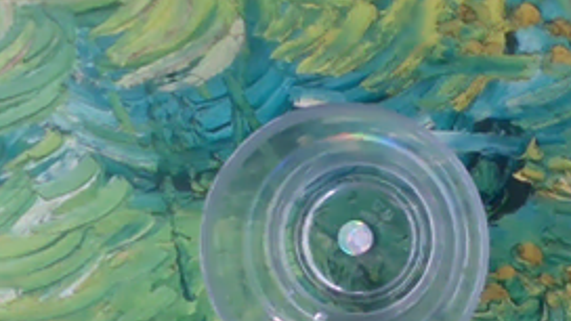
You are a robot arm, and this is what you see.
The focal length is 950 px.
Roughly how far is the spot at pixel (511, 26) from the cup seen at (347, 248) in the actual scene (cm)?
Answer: 11.6 centimetres.
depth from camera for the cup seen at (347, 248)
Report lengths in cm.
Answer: 39.2 centimetres.
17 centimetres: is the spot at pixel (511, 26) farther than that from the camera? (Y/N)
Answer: Y.
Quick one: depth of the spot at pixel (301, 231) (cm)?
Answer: 39.5 centimetres.
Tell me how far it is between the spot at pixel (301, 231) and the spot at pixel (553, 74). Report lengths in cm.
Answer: 12.5 centimetres.
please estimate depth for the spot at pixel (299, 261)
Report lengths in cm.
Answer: 39.4 centimetres.
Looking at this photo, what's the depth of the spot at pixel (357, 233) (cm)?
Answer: 39.2 centimetres.
